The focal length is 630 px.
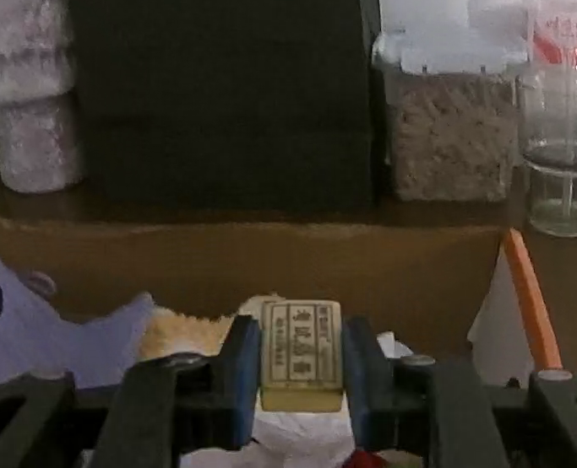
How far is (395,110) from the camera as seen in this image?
46.9cm

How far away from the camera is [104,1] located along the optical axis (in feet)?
1.58

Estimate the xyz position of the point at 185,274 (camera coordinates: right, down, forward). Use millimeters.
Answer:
(-55, 22, 335)

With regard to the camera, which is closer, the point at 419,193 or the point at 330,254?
the point at 330,254

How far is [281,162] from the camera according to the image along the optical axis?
501 mm

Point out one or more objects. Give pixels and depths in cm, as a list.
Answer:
- small gold bar-shaped block (302, 355): 12.3 cm

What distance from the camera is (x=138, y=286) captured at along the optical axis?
1.132ft

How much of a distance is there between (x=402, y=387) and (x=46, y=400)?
55 mm

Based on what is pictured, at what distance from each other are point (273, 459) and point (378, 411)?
0.409 feet

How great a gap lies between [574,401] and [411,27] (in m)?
0.51

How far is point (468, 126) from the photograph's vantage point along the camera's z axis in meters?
0.46

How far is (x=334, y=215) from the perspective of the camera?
1.633ft

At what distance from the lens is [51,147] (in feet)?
1.88

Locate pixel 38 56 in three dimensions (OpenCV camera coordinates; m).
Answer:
(-0.228, -0.158, 0.522)

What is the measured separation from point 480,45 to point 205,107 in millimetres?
224

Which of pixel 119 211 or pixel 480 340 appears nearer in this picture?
pixel 480 340

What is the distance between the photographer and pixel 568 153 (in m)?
0.43

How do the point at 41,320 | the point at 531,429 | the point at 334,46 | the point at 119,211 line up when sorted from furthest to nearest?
1. the point at 119,211
2. the point at 334,46
3. the point at 41,320
4. the point at 531,429
